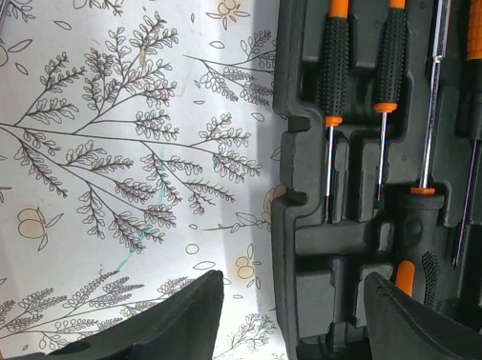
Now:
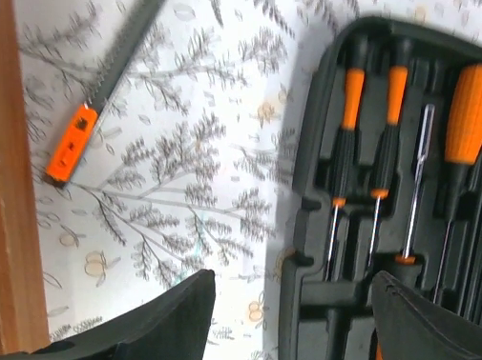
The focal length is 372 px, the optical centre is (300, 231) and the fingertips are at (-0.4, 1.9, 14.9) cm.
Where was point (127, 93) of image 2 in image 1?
out of view
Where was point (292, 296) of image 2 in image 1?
[284, 245]
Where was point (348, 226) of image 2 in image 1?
[349, 152]
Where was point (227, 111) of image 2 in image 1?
[176, 10]
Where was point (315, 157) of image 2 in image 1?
[296, 60]
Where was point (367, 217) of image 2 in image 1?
[373, 140]
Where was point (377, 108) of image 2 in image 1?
out of view
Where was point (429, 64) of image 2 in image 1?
out of view
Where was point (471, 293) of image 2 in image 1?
out of view
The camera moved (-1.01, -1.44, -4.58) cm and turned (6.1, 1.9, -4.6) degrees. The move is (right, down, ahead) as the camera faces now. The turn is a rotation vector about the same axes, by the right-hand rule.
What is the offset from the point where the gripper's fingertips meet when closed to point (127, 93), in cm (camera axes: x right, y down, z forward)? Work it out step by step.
In image 1: out of view, so can't triangulate
Estimated depth ≈ 19.1 cm
Right of the camera = (x − centre x) × depth / focal length = (127 − 300) × 19.1 / 372 = -8.9 cm
Down from the camera = (y − centre y) × depth / focal length = (93 − 231) × 19.1 / 372 = -7.1 cm
From the fingertips = (right, down, depth) − fingertips = (-8.9, -7.1, 19.1) − (-0.4, 1.9, 14.9) = (-8.5, -9.0, 4.2) cm
Between the fingers? no
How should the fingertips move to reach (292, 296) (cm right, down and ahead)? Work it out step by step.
In image 1: (284, 245)
Lens distortion: small
Without the rotation = (284, 245) rotated by (-6.1, -1.9, 4.6) degrees = (269, 283)
Shift in x = 269 − 292 = -23 px
Pixels from centre = 269 − 300 = -31 px
Depth = (focal length × move right − pixels from centre × move ahead) / shift = (372 × (-1.01) − (-31) × (-4.58)) / (-23) = (-375.72 − 141.98) / (-23) = -517.7 / (-23) = 22.5 cm
Right of the camera = (x − centre x) × depth / focal length = (292 − 300) × 22.5 / 372 = -0.5 cm
Down from the camera = (y − centre y) × depth / focal length = (296 − 231) × 22.5 / 372 = 3.9 cm
From the fingertips = (right, down, depth) − fingertips = (-0.5, 3.9, 22.5) − (-0.4, 1.9, 14.9) = (-0.1, 2.0, 7.6) cm
Between the fingers? no
